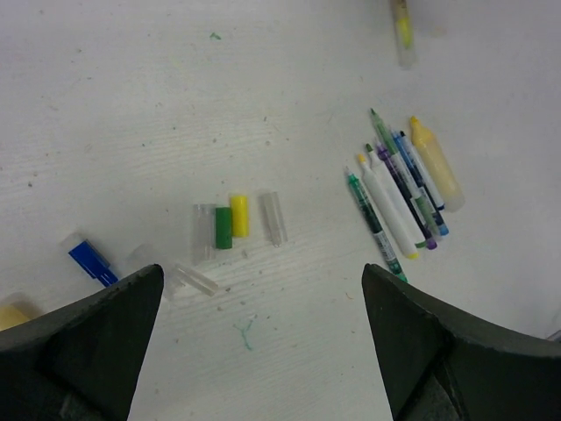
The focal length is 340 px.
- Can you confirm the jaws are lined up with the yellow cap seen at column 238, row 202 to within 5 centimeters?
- No
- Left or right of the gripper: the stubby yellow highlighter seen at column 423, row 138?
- Right
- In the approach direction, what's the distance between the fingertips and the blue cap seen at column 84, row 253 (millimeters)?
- 40 millimeters
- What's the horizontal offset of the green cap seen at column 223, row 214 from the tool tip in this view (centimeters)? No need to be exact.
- Left 4 centimeters
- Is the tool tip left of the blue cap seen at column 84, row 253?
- No
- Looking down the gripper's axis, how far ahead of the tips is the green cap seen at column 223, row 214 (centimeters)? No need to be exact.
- 8 centimeters
